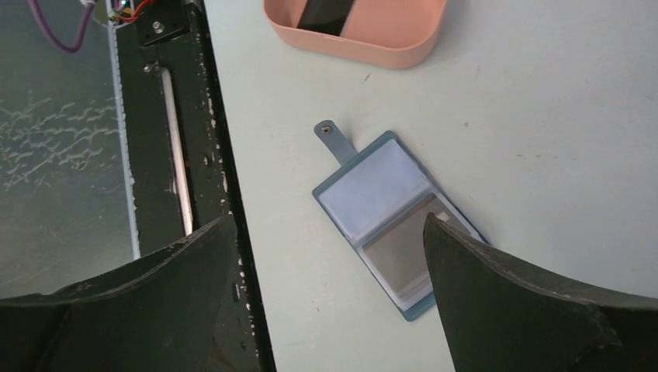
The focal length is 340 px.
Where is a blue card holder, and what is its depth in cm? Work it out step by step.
Position in the image: (380, 194)
Edges: (345, 237), (429, 174)
Size in the image = sqrt((429 - 345)^2 + (237 - 174)^2) = 105 px
Physical size: about 10.2 cm
Depth = focal length * physical size / size in the image = 340 * 10.2 / 105 = 33.0 cm
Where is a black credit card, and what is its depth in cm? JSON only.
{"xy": [323, 19], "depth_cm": 38.2}
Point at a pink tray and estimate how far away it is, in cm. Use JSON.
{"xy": [380, 48], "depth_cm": 32.2}
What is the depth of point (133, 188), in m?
0.396
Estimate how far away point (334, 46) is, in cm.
35.0
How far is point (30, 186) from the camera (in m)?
0.431
